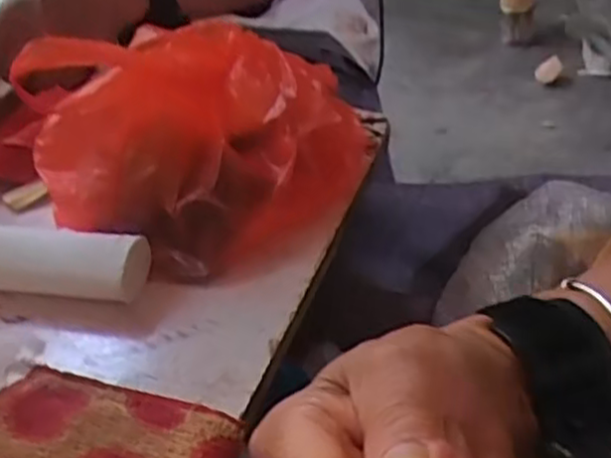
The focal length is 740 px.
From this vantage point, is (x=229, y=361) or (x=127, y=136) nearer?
(x=229, y=361)

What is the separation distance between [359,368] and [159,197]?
212 millimetres

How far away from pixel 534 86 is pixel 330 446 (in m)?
1.25

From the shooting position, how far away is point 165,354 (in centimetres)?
37.6

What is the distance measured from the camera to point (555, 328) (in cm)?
27.6

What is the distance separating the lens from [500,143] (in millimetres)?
1277

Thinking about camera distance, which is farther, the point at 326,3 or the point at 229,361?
the point at 326,3

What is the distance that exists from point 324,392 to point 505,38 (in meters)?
1.28

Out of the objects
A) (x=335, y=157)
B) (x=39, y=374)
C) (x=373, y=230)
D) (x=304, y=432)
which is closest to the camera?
(x=304, y=432)

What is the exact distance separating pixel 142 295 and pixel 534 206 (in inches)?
17.03

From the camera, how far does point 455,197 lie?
710mm

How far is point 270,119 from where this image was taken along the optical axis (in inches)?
17.07

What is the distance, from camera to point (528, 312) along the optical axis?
0.29 m

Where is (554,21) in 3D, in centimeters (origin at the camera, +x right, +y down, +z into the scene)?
(51.6, -43.0, 152.0)

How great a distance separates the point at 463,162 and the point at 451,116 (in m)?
0.12

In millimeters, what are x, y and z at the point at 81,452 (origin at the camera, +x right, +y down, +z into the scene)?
(-99, 99, 328)

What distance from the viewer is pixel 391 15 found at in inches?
59.54

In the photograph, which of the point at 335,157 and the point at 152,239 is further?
the point at 335,157

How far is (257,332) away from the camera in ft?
1.24

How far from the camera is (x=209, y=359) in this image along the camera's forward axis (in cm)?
37.1

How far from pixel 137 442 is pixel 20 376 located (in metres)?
0.08

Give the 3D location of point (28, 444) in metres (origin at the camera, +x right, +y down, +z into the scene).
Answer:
(-0.124, 0.097, 0.333)

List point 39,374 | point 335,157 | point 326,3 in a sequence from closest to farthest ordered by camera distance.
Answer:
point 39,374 < point 335,157 < point 326,3
